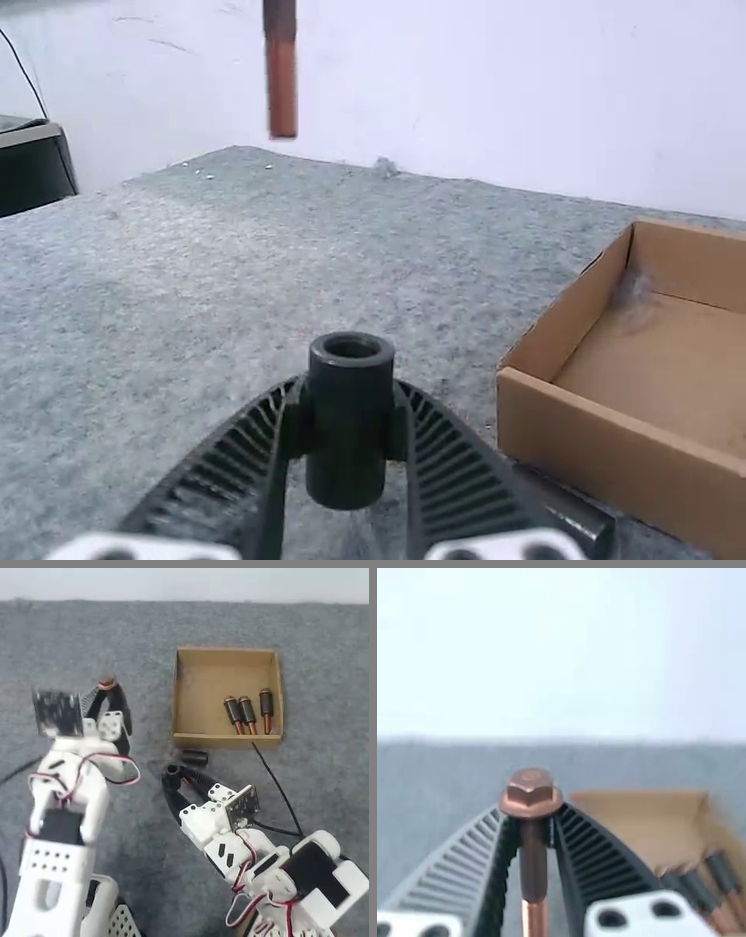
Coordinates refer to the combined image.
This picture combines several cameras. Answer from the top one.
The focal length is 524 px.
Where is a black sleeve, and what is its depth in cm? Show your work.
Position in the image: (347, 420)
Edges: (347, 331), (348, 509)
Apparent size = sqrt((348 - 347)^2 + (509 - 331)^2) = 178 px
Actual size: about 3.9 cm
Distance from the camera = focal length * actual size / apparent size = 524 * 3.9 / 178 = 11.5 cm
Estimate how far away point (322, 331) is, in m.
0.293
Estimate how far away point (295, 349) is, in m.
0.281
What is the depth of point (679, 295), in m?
0.280
